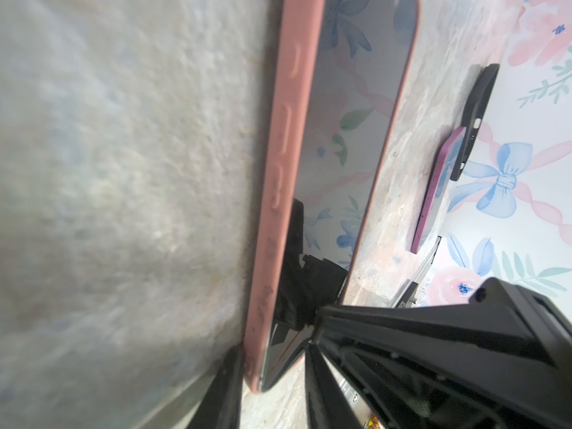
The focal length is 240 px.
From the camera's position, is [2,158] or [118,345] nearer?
[2,158]

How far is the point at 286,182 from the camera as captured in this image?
0.070 meters

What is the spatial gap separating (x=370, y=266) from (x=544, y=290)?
0.561 metres

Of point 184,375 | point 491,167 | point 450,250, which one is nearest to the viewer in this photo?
point 184,375

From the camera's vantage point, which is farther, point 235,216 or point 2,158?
point 235,216

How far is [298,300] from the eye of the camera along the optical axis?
0.099 metres

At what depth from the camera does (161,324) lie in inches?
2.46

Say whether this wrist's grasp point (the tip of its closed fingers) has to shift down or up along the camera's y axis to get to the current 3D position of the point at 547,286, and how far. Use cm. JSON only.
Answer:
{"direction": "down", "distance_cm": 8.3}

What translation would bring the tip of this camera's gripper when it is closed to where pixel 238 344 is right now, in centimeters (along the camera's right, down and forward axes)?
(-1.3, -0.5, 0.0)

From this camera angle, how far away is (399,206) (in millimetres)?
217

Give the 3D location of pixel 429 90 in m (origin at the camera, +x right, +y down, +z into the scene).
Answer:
(0.102, -0.083, 0.180)

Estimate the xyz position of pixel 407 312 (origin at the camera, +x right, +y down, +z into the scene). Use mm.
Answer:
(52, 40, 105)

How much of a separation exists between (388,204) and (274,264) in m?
0.143

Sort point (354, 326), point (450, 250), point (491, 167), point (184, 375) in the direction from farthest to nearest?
point (450, 250) > point (491, 167) > point (354, 326) > point (184, 375)

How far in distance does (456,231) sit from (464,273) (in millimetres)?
100

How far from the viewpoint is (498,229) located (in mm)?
543

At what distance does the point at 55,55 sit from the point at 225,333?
81 mm

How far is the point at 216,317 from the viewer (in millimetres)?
78

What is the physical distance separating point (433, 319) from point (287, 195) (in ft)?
0.265

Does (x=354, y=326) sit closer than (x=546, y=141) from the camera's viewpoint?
Yes

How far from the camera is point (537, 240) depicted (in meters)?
0.506

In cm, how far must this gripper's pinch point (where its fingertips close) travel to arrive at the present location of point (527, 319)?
10.5

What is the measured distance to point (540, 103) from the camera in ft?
1.521

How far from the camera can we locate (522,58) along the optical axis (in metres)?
0.465

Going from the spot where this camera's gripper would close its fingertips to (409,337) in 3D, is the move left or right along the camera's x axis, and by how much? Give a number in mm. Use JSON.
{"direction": "right", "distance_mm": 54}

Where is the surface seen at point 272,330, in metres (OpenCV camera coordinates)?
(-0.006, 0.041, 0.089)

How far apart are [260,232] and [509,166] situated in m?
0.633
